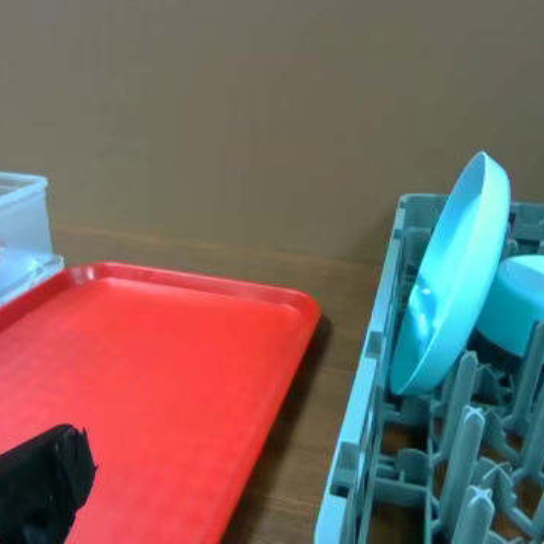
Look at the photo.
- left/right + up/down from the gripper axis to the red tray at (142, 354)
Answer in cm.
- To center the red tray at (142, 354) on the tool axis, the gripper moves 15.7 centimeters left and 17.7 centimeters down.
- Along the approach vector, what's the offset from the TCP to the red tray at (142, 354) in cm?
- Along where the gripper points, the separation between its tips and the red tray at (142, 354) is 29.2 centimeters.
